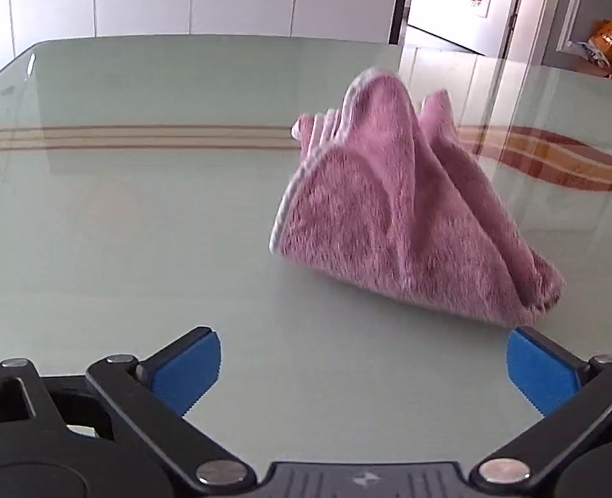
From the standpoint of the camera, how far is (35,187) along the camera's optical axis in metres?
0.322

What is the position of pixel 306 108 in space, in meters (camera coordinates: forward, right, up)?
(0.460, -0.001, 0.136)

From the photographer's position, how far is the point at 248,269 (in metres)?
0.274

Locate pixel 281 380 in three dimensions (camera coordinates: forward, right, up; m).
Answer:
(0.217, -0.012, -0.060)

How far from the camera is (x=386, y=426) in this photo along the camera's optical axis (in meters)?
0.202

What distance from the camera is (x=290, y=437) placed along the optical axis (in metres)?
0.195

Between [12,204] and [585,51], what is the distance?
255.7 centimetres

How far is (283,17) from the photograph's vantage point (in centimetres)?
159.8

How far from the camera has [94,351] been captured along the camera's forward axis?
0.217 metres

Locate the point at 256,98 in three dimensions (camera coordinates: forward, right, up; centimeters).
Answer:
(47.2, -5.2, 15.0)

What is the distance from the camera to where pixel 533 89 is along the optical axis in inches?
23.57

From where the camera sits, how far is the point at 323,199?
250mm

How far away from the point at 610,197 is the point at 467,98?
223mm

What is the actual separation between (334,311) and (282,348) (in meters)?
0.037

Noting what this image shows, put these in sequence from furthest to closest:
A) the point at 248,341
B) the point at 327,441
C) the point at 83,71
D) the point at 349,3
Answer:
the point at 349,3 → the point at 83,71 → the point at 248,341 → the point at 327,441

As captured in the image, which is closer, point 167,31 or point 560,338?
point 560,338

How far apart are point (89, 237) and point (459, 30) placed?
2764 mm

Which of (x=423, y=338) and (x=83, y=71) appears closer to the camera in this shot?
(x=423, y=338)

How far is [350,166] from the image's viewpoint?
0.243 metres

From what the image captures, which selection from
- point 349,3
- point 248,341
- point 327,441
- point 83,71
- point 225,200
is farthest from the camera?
point 349,3

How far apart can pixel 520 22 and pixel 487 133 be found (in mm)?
2194

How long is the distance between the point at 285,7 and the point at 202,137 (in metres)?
1.399

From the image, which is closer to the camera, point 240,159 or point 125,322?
point 125,322
